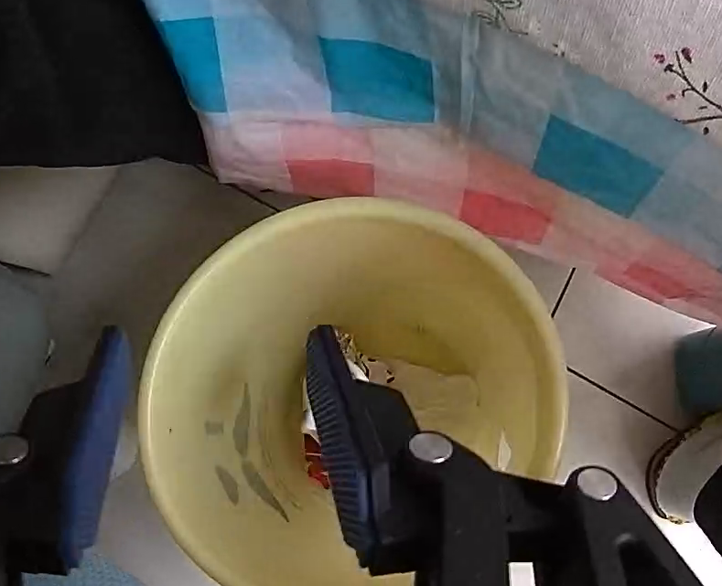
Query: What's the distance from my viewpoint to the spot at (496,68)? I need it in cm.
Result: 17.3 cm
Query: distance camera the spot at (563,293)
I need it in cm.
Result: 49.6 cm
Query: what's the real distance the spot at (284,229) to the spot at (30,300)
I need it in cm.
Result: 38.2 cm
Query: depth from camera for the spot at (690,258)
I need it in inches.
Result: 8.7 in
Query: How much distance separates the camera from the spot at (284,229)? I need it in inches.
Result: 9.9 in
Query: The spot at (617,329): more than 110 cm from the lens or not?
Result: no
